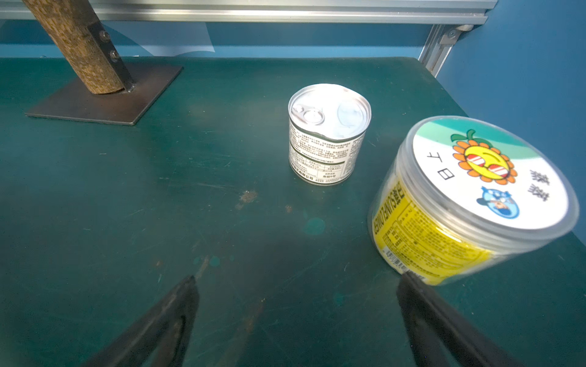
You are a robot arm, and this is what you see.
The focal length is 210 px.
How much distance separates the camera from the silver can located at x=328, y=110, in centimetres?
Depth: 19.8 cm.
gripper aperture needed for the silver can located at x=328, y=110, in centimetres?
6.7 cm or so.
